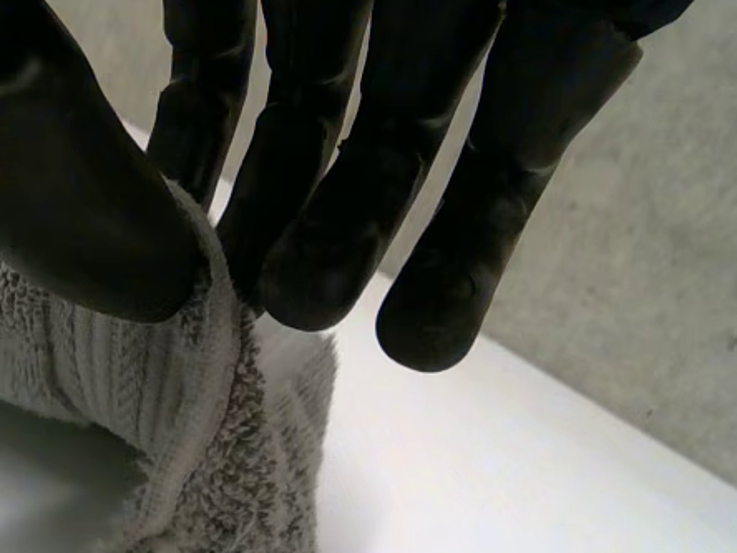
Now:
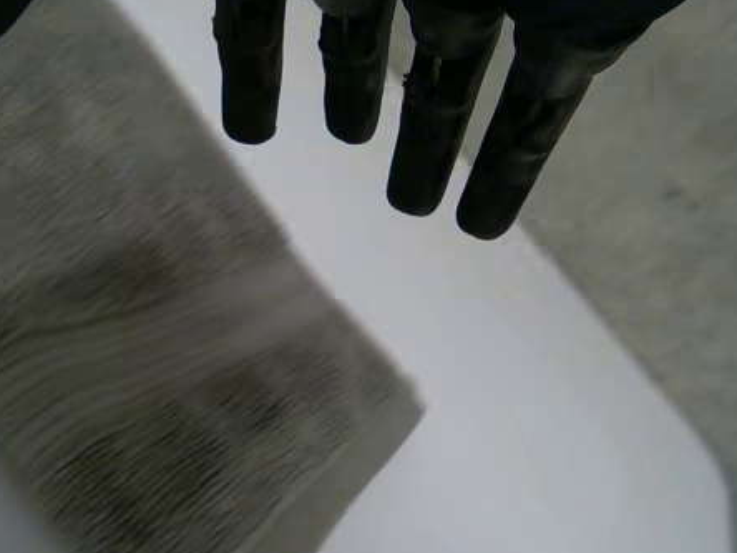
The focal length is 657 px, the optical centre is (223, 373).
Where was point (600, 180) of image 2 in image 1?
[658, 346]
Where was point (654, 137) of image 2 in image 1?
[696, 298]
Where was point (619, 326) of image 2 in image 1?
out of view
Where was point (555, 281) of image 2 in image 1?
[656, 449]
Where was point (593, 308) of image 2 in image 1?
[703, 466]
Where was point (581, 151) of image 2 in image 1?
[630, 325]
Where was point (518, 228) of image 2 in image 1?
[596, 407]
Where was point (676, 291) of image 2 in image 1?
out of view
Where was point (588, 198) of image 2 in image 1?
[654, 364]
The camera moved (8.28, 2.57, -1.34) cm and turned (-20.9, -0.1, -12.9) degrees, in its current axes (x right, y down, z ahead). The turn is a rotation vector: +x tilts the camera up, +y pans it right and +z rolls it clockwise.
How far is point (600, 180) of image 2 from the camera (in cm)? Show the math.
Match in image 1: (658, 346)
Lens distortion: small
Corrected for the turn = (658, 346) rotated by (20.9, 0.1, 12.9) degrees = (707, 202)
Disparity in x = 707 - 600 = 107 px
Pixels from centre = 707 - 223 = 484 px
Depth = (focal length * move right - pixels from centre * move ahead) / disparity = (657 * 8.28 - 484 * (-1.34)) / 107 = (5439.96 - (-648.56)) / 107 = 6088.52 / 107 = 56.9 cm
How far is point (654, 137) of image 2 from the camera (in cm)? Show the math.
Match in image 1: (696, 298)
Lens distortion: small
Corrected for the turn = (696, 298) rotated by (20.9, 0.1, 12.9) degrees = (771, 159)
Disparity in x = 771 - 654 = 117 px
Pixels from centre = 771 - 223 = 548 px
Depth = (focal length * move right - pixels from centre * move ahead) / disparity = (657 * 8.28 - 548 * (-1.34)) / 117 = (5439.96 - (-734.32)) / 117 = 6174.28 / 117 = 52.8 cm
